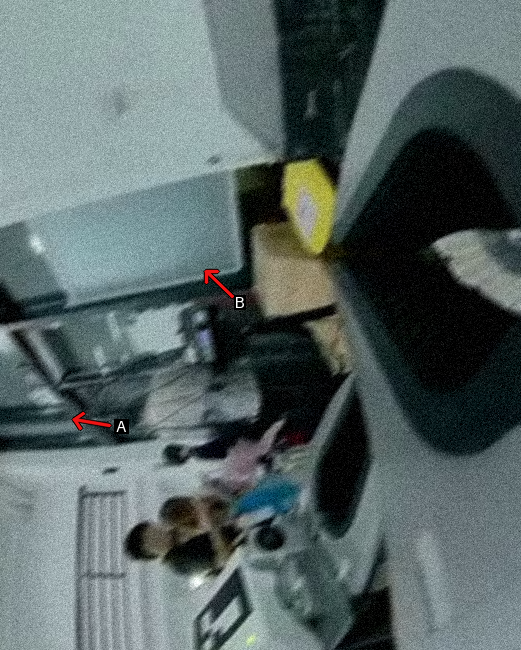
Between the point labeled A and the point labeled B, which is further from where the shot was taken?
the point labeled A

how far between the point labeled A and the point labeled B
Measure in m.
about 2.34 m

